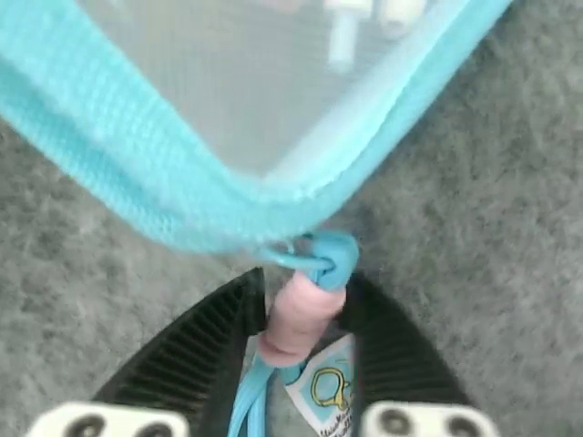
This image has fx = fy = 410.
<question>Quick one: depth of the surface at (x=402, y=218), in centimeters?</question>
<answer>13.8 centimetres</answer>
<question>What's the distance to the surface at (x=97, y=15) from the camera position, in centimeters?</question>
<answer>12.0 centimetres</answer>
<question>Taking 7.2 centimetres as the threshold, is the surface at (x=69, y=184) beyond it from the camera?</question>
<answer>yes</answer>
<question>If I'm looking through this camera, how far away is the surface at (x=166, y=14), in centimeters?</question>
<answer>12.4 centimetres</answer>
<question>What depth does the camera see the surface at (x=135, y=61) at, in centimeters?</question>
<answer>12.3 centimetres</answer>
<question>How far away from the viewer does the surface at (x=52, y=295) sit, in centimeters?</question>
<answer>12.8 centimetres</answer>
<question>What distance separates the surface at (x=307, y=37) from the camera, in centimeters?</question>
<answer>12.8 centimetres</answer>
